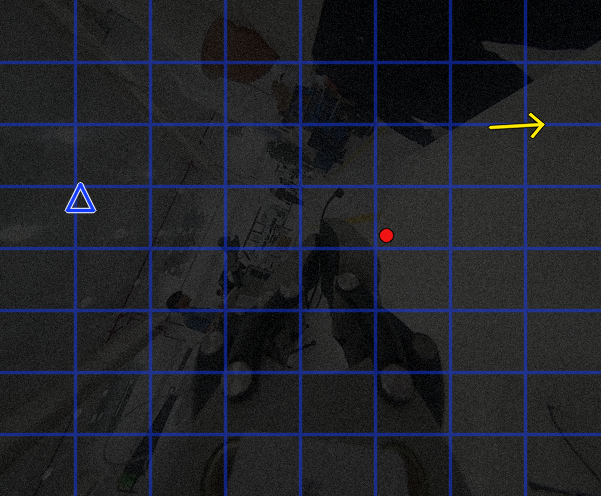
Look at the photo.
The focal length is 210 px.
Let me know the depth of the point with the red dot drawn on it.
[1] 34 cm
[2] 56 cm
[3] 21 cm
2
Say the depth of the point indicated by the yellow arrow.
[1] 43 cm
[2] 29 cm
2
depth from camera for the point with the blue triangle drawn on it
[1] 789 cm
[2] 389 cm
2
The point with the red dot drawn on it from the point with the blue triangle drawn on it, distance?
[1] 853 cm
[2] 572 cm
2
